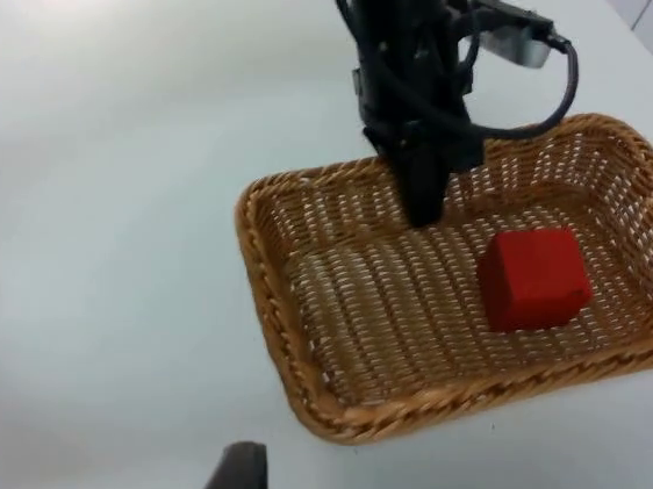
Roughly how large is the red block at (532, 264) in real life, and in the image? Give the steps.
Real size ≈ 7.2 cm
Endpoints: (530, 230), (538, 328)
Size in the image = sqrt((538 - 530)^2 + (328 - 230)^2) = 98 px
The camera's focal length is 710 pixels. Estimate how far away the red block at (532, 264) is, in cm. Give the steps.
Depth = focal length * real size / size in the image = 710 * 7.2 / 98 = 52.2 cm
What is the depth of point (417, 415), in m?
0.425
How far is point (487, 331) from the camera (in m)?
0.531
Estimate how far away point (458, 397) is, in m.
0.429
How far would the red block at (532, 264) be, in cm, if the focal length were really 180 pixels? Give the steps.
Depth = focal length * real size / size in the image = 180 * 7.2 / 98 = 13.2 cm
